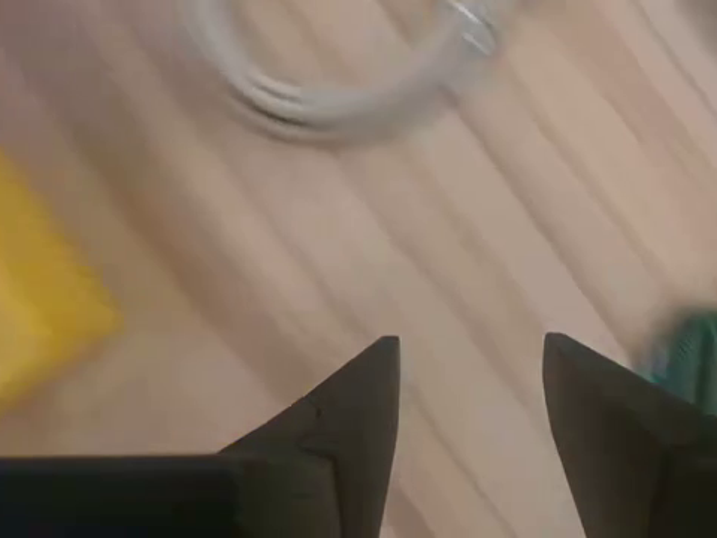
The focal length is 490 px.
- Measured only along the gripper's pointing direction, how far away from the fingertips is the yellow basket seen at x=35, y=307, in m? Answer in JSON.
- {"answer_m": 0.068}
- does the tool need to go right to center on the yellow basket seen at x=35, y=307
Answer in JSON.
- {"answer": false}
